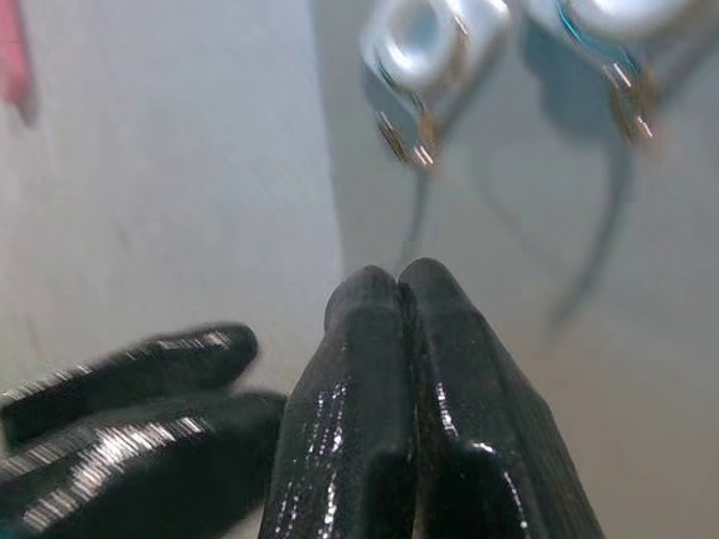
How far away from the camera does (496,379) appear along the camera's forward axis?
0.064 m

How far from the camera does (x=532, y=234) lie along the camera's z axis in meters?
0.130

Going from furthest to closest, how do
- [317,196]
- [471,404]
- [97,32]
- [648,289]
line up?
[97,32], [317,196], [648,289], [471,404]

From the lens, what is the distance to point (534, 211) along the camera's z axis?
128 millimetres

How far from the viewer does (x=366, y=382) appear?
0.207ft

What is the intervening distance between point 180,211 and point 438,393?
0.255 metres

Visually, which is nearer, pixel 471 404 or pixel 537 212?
pixel 471 404

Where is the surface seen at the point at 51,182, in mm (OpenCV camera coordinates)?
(-290, -82, 472)

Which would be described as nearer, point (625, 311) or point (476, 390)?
point (476, 390)

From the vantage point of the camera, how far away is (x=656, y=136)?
10.4 cm

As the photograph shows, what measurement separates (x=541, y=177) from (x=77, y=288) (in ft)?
1.537

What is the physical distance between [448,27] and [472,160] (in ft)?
0.118

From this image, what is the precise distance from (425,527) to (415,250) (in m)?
0.106

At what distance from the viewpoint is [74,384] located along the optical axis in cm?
14.2

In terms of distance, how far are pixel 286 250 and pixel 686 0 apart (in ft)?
0.530

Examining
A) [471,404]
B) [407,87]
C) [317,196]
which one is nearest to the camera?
[471,404]

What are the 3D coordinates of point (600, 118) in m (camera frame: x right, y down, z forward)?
(0.054, -0.034, 0.111)

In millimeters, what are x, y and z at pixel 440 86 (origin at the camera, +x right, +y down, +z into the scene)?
(23, -52, 140)

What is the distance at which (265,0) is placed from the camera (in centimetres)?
19.4

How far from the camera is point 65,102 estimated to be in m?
0.401

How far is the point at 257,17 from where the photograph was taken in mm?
201

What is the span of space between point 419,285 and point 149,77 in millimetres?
260

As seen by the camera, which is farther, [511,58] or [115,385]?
[115,385]
